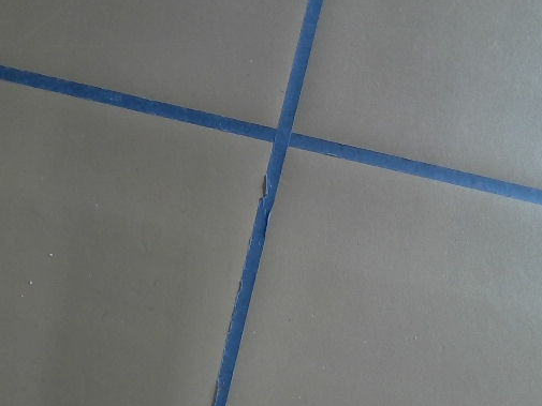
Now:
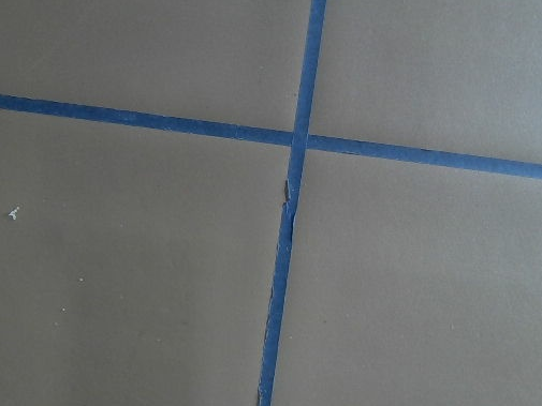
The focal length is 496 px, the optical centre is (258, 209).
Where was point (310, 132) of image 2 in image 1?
[294, 130]
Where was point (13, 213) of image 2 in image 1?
out of view
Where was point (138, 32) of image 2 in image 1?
[132, 14]
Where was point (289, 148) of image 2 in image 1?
[271, 144]
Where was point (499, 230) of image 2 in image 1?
[471, 246]
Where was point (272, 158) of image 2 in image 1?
[253, 152]
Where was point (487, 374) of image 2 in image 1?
[446, 387]
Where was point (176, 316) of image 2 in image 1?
[143, 300]
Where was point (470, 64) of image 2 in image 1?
[459, 79]
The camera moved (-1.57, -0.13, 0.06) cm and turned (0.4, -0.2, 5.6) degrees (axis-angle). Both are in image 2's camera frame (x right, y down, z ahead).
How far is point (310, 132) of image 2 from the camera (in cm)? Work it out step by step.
Match in image 1: (294, 130)
Lens distortion: small
Without the rotation = (294, 130) rotated by (-0.4, 0.2, -5.6) degrees = (288, 130)
Parallax in x = 288 - 310 = -22 px
Pixels from centre = 288 - 258 = 30 px
Depth = (focal length * move right - pixels from centre * move ahead) / parallax = (496 * (-1.57) - 30 * 0.06) / (-22) = (-778.72 - 1.8) / (-22) = -780.52 / (-22) = 35.5 cm
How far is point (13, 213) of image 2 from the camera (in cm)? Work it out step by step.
Match in image 1: out of view, so can't triangulate
Depth: about 35.0 cm
